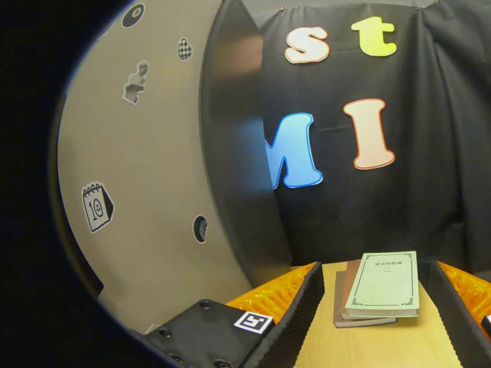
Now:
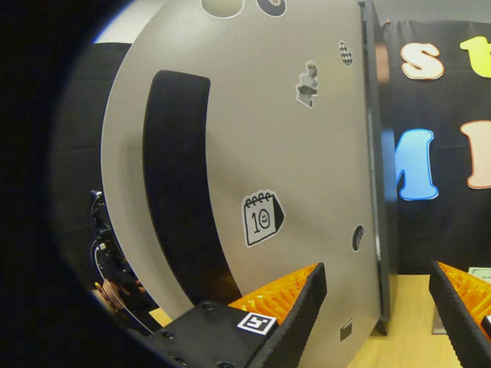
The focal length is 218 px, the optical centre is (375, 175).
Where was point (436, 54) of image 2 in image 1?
[323, 37]
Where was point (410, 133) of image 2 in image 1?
[289, 118]
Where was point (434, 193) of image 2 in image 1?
[319, 178]
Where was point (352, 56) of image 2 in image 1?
[191, 50]
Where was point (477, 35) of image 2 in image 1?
[372, 15]
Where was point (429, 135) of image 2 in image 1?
[308, 118]
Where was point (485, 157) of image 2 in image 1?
[371, 136]
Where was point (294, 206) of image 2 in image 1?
[123, 197]
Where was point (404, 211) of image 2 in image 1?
[288, 199]
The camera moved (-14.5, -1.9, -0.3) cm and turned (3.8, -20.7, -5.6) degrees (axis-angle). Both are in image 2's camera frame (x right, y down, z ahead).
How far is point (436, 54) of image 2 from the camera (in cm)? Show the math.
Same point in image 1: (323, 37)
Lens distortion: too large to triangulate
Depth by eye ≈ 80.7 cm
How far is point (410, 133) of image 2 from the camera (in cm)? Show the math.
Same point in image 1: (289, 118)
Lens distortion: too large to triangulate
Depth by eye ≈ 80.5 cm
